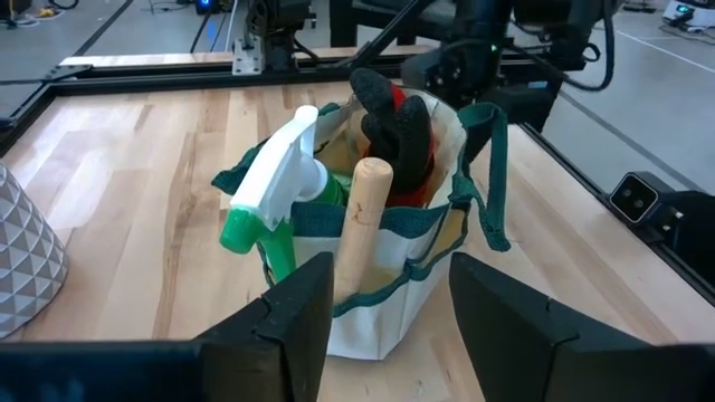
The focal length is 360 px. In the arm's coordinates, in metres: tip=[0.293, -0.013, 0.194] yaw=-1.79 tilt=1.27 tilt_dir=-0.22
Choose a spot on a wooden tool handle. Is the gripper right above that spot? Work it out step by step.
Wooden tool handle: at (363, 218)
Spot straight below the gripper: below the picture
Offset right in the picture ≈ -0.008 m
Offset up in the picture ≈ 0.064 m
Picture right, in the arm's axes = (cos(yaw), sin(yaw)) = (cos(-1.79), sin(-1.79)) = (-0.217, -0.976)
Picture up, in the arm's axes = (-sin(yaw), cos(yaw)) = (0.976, -0.217)
Move = offset right × picture right + offset up × picture up = -0.008 × (-0.217, -0.976) + 0.064 × (0.976, -0.217) = (0.064, -0.006) m
New position = tip + move = (0.293, -0.013) + (0.064, -0.006) = (0.357, -0.019) m
Distance to move = √(0.064² + (-0.006)²) = 0.064 m
Lined up (within 0.02 m)? 0.064 ≥ 0.02, so no
